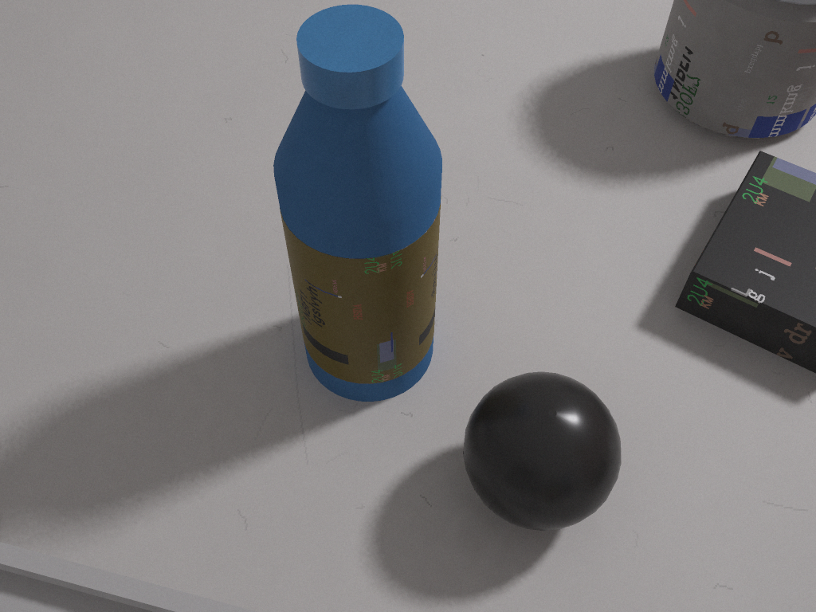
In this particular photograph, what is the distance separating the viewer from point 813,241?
0.366 metres

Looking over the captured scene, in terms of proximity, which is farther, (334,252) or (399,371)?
(399,371)

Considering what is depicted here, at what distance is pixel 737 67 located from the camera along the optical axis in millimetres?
403

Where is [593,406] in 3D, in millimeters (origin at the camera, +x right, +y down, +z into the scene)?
(64, 35, 291)

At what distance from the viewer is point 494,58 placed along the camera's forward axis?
0.478 metres

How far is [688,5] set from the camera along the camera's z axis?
40.8 cm

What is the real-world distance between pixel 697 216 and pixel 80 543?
31.0 cm

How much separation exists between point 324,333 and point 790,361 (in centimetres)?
20.1

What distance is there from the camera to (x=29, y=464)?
0.334m

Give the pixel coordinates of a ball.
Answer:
(542,451)

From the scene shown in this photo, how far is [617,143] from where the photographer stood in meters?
0.438

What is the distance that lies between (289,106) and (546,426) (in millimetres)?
253

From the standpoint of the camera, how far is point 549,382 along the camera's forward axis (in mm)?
295

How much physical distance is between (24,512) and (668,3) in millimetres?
442

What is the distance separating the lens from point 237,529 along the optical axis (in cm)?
31.9

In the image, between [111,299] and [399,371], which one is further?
[111,299]

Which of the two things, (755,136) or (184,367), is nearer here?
(184,367)

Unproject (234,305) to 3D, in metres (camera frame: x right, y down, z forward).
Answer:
(-0.078, 0.000, 0.378)
